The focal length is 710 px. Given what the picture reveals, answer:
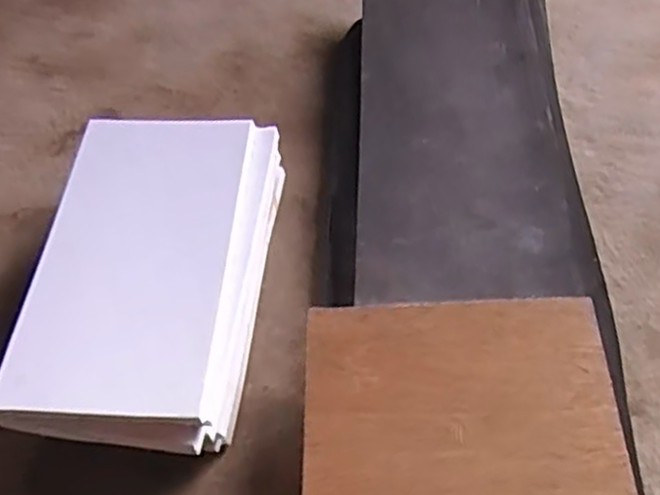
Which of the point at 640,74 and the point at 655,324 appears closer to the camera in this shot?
the point at 655,324

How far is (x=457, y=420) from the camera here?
0.51 meters

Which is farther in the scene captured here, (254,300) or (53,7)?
(53,7)

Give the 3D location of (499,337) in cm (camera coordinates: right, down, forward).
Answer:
(13.1, 6.9, 54.6)

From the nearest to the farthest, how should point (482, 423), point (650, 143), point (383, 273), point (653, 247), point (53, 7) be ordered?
1. point (482, 423)
2. point (383, 273)
3. point (653, 247)
4. point (650, 143)
5. point (53, 7)

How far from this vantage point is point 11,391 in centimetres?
50.4

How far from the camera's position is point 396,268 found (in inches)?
23.50

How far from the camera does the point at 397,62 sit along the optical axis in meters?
0.74

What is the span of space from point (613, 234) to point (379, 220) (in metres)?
0.23

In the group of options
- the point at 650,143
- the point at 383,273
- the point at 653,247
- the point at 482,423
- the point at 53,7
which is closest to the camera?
the point at 482,423

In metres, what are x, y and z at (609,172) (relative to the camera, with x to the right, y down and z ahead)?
(0.286, -0.076, 0.723)

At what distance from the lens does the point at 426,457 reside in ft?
1.64

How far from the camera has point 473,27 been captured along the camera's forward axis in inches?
30.27

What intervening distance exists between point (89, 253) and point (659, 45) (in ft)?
2.22

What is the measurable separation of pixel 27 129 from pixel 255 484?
18.64 inches

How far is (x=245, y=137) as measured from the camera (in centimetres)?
63.8

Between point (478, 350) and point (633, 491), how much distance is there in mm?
141

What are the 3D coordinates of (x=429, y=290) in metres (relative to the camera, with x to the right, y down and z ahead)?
(0.081, 0.035, 0.575)

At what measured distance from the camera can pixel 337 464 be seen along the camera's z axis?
503 millimetres

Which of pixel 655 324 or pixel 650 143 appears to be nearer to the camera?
pixel 655 324

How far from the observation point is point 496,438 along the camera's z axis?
50.2 cm

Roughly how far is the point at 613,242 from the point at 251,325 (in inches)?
13.88

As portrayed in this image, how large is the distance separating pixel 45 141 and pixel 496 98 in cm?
48.3
